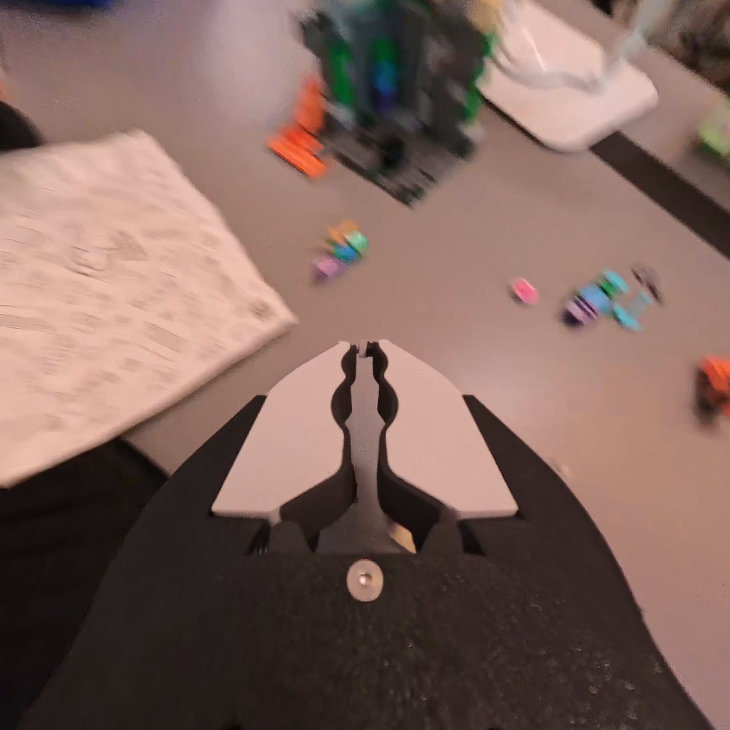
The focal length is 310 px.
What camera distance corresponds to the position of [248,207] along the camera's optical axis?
23.6cm

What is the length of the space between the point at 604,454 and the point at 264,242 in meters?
0.265

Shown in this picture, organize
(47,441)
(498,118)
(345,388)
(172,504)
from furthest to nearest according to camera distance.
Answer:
(498,118) > (47,441) > (345,388) > (172,504)

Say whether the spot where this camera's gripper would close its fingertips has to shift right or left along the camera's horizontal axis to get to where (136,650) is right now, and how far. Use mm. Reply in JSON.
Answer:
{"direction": "left", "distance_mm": 32}

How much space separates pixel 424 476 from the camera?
71mm

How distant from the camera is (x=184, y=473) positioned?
71 mm

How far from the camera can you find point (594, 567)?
55 mm

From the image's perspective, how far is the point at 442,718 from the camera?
0.037 meters

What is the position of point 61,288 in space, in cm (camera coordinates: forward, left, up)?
(18.8, 18.6, 4.7)

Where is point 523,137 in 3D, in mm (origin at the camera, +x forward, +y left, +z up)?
(280, -145, 208)

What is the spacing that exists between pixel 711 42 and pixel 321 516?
3101mm

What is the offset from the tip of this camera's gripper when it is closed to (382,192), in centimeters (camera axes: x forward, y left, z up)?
(10.4, -1.4, 13.1)

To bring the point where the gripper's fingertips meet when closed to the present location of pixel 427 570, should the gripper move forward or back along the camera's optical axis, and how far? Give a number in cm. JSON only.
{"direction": "back", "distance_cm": 9.3}

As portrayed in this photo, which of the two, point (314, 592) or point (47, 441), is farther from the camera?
point (47, 441)

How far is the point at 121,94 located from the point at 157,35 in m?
0.092

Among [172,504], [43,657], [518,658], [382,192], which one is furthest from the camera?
[382,192]

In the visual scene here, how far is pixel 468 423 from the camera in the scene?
85mm

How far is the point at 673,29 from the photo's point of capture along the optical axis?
1.654 meters

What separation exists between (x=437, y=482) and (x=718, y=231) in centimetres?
35.6

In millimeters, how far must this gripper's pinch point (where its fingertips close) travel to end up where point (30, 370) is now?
178

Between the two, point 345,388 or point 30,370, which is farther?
point 30,370

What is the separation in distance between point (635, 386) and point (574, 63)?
0.344 m

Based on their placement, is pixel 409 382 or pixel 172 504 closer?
pixel 172 504

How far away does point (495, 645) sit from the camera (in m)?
0.043

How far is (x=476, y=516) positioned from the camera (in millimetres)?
63

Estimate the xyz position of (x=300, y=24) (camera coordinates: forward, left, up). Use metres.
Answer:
(0.197, 0.041, 0.219)
